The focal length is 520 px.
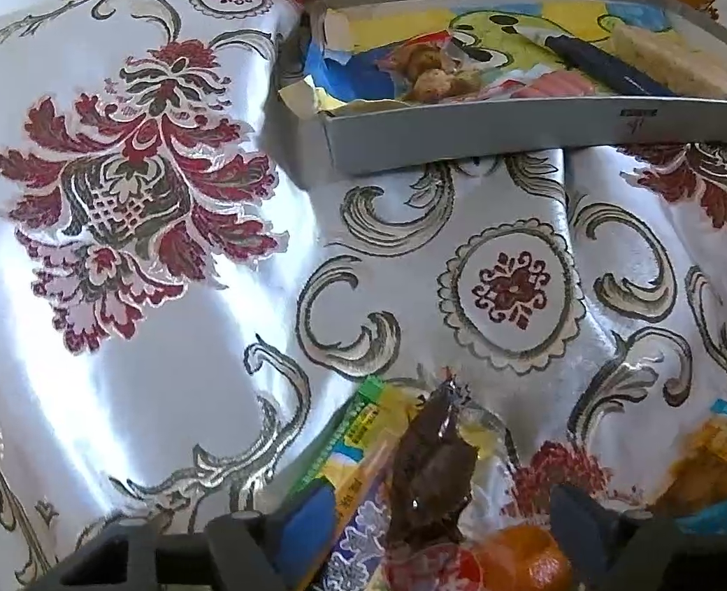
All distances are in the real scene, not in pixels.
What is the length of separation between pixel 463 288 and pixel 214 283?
10.8 cm

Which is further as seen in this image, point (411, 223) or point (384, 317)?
point (411, 223)

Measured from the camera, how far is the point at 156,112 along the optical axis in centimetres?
25.5

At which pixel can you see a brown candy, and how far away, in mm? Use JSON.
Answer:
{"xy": [430, 475], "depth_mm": 162}

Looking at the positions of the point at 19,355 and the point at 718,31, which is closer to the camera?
the point at 19,355

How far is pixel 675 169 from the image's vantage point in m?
0.25

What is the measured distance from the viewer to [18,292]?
0.18 m

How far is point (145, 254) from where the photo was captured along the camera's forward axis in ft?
0.71

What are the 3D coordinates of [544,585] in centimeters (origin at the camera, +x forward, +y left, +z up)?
(13.5, -5.4, -8.9)

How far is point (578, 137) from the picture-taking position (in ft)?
0.85

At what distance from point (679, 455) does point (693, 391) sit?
0.110 ft

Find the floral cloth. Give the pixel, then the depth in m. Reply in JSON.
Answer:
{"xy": [158, 314], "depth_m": 0.204}

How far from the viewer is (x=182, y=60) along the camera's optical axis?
0.906ft

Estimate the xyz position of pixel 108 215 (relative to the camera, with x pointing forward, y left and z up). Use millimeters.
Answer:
(225, 122, 41)

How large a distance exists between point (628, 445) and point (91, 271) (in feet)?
0.79

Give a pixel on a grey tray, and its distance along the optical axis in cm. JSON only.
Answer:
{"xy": [578, 124], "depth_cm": 25.2}

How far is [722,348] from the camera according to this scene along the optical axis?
19.9 centimetres

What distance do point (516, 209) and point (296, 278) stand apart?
11.2 cm

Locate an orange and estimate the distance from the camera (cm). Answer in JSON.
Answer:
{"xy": [528, 566], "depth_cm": 13.7}

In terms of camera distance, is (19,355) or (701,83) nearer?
(19,355)

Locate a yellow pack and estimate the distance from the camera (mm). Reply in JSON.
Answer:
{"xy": [362, 509], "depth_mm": 158}

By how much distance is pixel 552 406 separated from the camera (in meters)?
0.18
